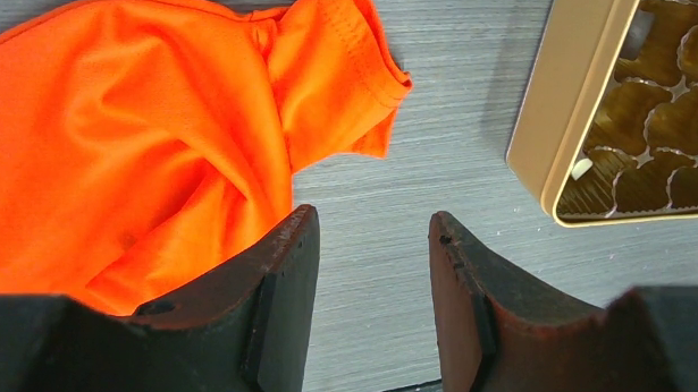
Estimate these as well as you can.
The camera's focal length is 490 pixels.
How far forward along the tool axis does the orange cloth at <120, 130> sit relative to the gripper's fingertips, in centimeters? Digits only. 7.2
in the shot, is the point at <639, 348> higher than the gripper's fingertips no
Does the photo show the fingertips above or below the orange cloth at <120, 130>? below
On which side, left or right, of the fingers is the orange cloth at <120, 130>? left
